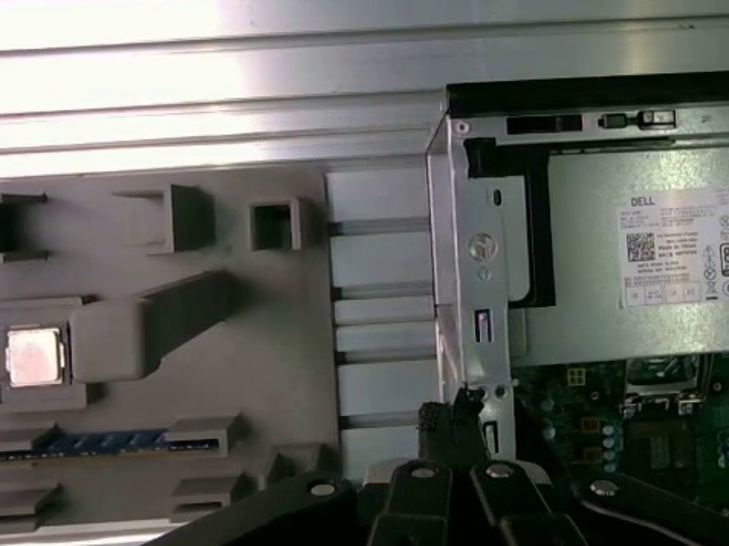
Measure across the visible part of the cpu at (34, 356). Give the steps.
Physical size ≈ 3.4 cm
Edge pixels: (33, 327), (36, 385)
Size in pixels = √((36 − 33)² + (385 − 327)²) = 58 px
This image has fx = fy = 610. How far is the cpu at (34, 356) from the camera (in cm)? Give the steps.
Distance from the camera = focal length × physical size ÷ size in pixels = 610 × 3.4 ÷ 58 = 35.8 cm
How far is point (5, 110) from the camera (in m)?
0.38
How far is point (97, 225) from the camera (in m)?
0.37
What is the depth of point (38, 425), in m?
0.36
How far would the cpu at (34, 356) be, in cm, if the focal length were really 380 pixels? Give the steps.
Distance from the camera = focal length × physical size ÷ size in pixels = 380 × 3.4 ÷ 58 = 22.3 cm
